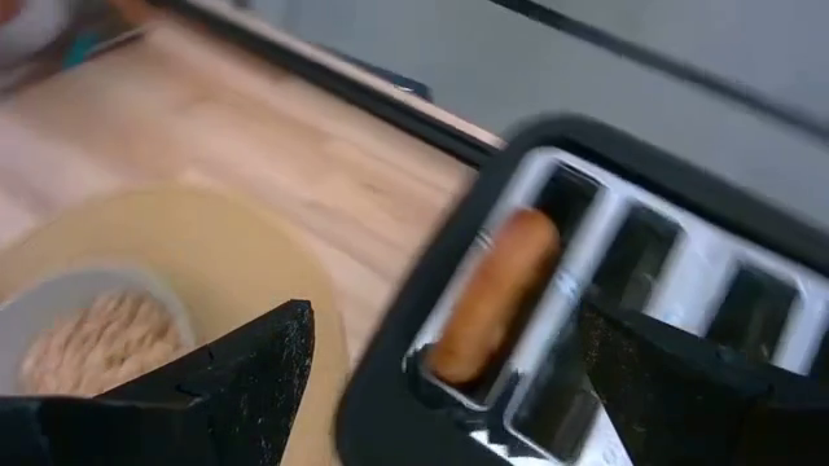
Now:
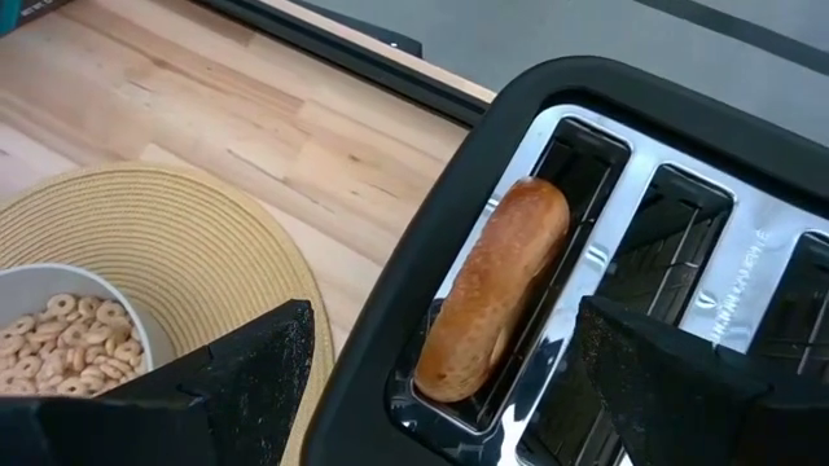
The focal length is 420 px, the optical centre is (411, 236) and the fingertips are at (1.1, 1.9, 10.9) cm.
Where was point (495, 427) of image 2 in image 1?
[495, 405]
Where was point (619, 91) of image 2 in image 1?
[598, 141]
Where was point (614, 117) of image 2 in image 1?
[591, 161]
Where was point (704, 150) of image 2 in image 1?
[661, 190]
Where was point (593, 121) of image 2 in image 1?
[575, 163]
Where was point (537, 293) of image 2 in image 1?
[530, 302]
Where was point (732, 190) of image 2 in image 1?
[682, 222]
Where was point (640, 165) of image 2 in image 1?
[611, 199]
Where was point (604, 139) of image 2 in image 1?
[583, 178]
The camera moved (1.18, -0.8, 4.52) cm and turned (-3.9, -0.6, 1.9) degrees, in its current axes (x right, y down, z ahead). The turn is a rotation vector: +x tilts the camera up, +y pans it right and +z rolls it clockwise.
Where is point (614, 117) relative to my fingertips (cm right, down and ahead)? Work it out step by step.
In image 1: (591, 161)
Lens distortion: small
Without the rotation = (591, 161) rotated by (3.9, 0.6, -1.9) degrees = (596, 125)
Shift in x = 596 - 614 = -18 px
Pixels from centre = 596 - 411 = 185 px
Depth = (focal length * move right - pixels from centre * move ahead) / shift = (420 * 1.18 - 185 * 4.52) / (-18) = (495.6 - 836.2) / (-18) = -340.6 / (-18) = 18.9 cm
Right of the camera = (x - centre x) * depth / focal length = (614 - 411) * 18.9 / 420 = 9.1 cm
Down from the camera = (y - centre y) * depth / focal length = (117 - 236) * 18.9 / 420 = -5.4 cm
Offset = (right, down, depth) - fingertips = (9.1, -5.4, 18.9) - (1.1, 1.9, 10.9) = (8.0, -7.3, 8.0) cm
Between the fingers? no
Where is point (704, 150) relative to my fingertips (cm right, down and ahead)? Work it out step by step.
In image 1: (661, 190)
Lens distortion: small
Without the rotation = (661, 190) rotated by (3.9, 0.6, -1.9) degrees = (668, 152)
Shift in x = 668 - 704 = -36 px
Pixels from centre = 668 - 411 = 257 px
Depth = (focal length * move right - pixels from centre * move ahead) / shift = (420 * 1.18 - 257 * 4.52) / (-36) = (495.6 - 1161.64) / (-36) = -666.04 / (-36) = 18.5 cm
Right of the camera ~ 13.1 cm
Down from the camera ~ -3.8 cm
Offset = (right, down, depth) - fingertips = (13.1, -3.8, 18.5) - (1.1, 1.9, 10.9) = (12.0, -5.7, 7.6) cm
Between the fingers? no
